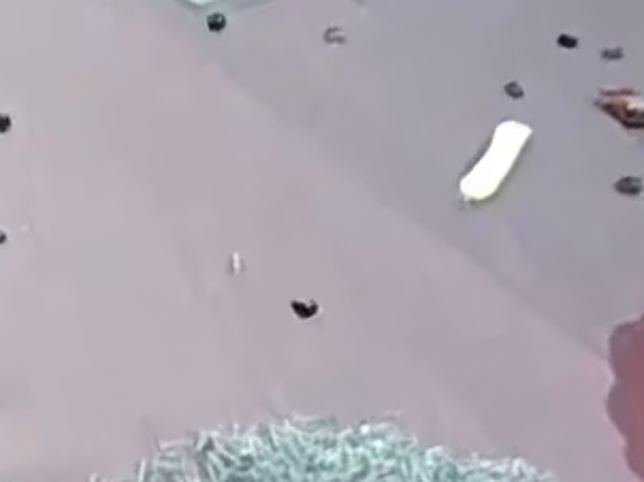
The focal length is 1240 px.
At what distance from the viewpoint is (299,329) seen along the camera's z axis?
734 mm

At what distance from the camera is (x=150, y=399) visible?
66.7cm

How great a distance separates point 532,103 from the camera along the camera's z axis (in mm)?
966

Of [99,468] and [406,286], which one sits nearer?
[99,468]

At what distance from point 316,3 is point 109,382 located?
0.511 metres

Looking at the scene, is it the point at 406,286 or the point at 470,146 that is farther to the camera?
the point at 470,146

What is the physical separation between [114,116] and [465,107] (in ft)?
0.883

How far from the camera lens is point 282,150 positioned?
2.966 ft

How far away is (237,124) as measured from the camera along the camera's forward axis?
3.023 ft

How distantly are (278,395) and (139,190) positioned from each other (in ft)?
0.684

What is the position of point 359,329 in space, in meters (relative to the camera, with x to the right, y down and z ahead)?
(0.021, 0.052, 0.749)

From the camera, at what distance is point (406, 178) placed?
0.890m

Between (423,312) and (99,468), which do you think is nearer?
(99,468)

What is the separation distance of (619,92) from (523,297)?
0.780ft

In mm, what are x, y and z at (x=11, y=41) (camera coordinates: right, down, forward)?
(-247, -160, 965)

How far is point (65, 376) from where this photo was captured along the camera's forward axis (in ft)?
2.194

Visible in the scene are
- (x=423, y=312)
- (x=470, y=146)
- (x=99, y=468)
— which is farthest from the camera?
(x=470, y=146)

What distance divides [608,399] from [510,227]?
0.178 metres

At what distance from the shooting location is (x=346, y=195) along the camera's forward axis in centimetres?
86.8

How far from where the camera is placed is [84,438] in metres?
0.636

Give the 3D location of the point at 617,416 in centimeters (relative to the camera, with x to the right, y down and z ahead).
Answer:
(15.6, 9.4, 69.8)

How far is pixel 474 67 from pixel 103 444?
1.672 ft

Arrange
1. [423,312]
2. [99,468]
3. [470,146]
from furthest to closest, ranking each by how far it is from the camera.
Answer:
[470,146] → [423,312] → [99,468]
